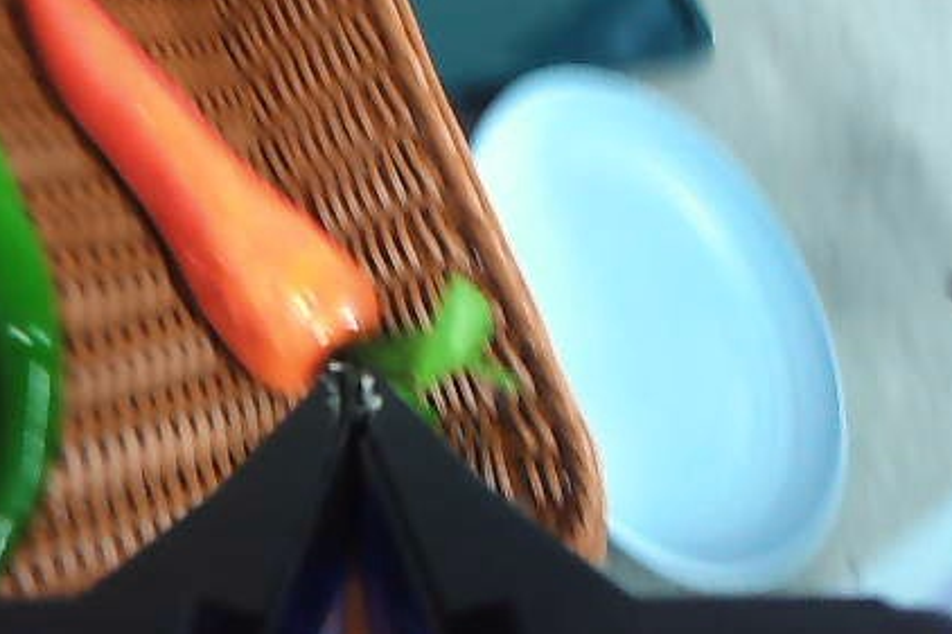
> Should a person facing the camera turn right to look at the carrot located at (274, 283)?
Yes.
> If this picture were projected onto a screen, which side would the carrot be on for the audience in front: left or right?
Left.
